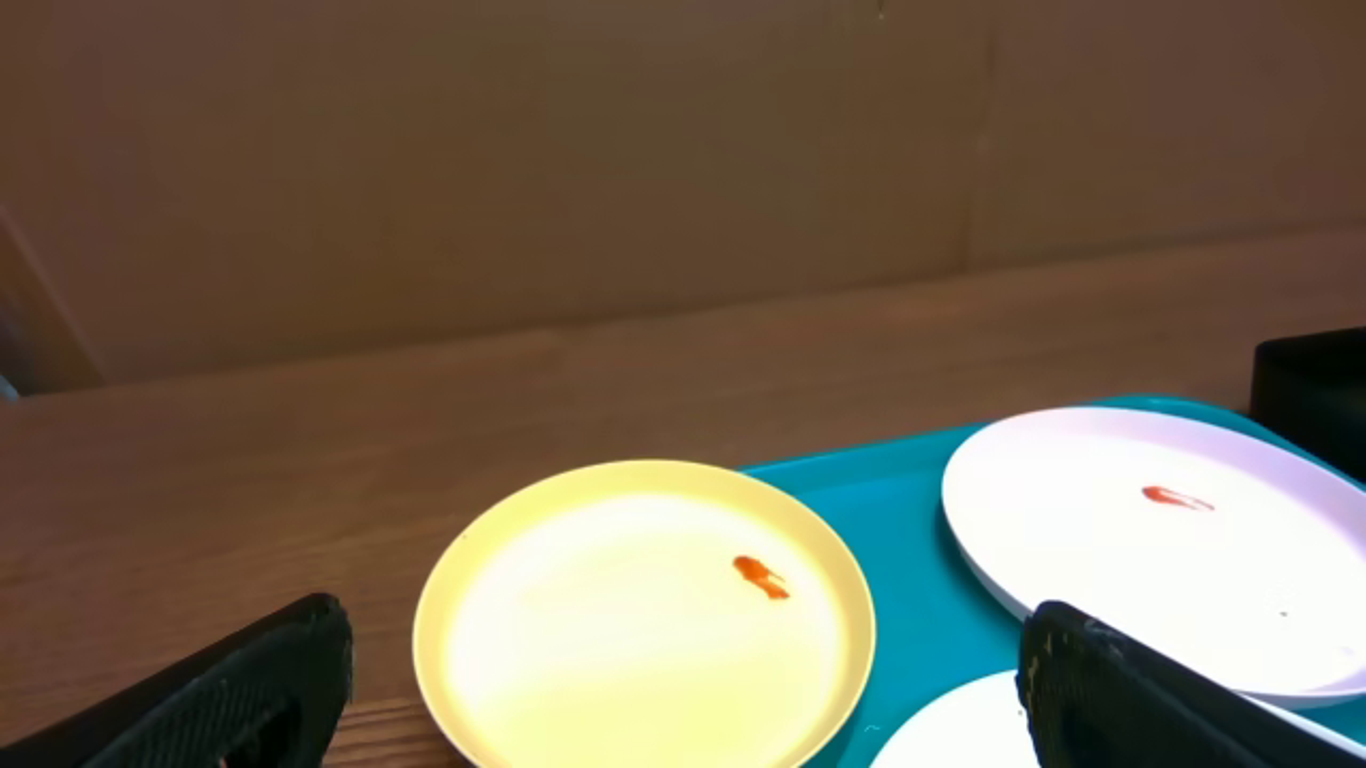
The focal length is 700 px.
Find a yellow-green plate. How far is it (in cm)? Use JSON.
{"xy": [647, 615], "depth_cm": 30.7}
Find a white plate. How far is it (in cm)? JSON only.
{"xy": [1164, 542], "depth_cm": 31.8}
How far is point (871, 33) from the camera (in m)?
0.52
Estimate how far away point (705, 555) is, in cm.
33.5
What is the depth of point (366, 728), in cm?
27.9
